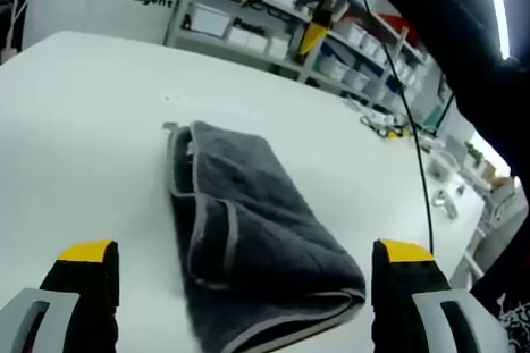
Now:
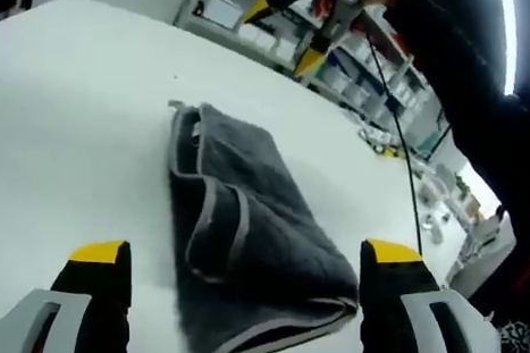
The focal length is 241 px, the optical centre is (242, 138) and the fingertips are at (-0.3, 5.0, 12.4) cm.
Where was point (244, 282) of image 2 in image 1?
[244, 284]
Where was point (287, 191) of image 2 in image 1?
[285, 193]
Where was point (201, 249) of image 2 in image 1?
[197, 260]
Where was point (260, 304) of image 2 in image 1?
[264, 304]
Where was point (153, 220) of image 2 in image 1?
[159, 238]
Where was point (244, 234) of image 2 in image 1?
[234, 243]
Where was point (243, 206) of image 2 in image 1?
[231, 217]
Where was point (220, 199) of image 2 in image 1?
[211, 213]
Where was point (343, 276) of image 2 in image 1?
[341, 268]
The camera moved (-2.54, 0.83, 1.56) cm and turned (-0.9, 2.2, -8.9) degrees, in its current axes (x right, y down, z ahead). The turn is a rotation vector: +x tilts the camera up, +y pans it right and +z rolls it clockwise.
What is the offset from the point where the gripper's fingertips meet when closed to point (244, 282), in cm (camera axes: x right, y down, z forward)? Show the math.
Match in image 1: (244, 284)
Lens distortion: too large to triangulate
Depth by eye ≈ 16.0 cm
Right of the camera ≈ 0.2 cm
Down from the camera ≈ 10.9 cm
Offset = (right, down, depth) − fingertips = (0.2, 10.9, 16.0) − (-0.3, 5.0, 12.4) = (0.5, 5.9, 3.6) cm
Between the fingers? no
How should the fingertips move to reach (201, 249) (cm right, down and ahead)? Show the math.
Match in image 1: (197, 260)
Lens distortion: too large to triangulate
Depth by eye ≈ 15.6 cm
Right of the camera ≈ -2.9 cm
Down from the camera ≈ 7.8 cm
Offset = (right, down, depth) − fingertips = (-2.9, 7.8, 15.6) − (-0.3, 5.0, 12.4) = (-2.6, 2.8, 3.2) cm
Between the fingers? no
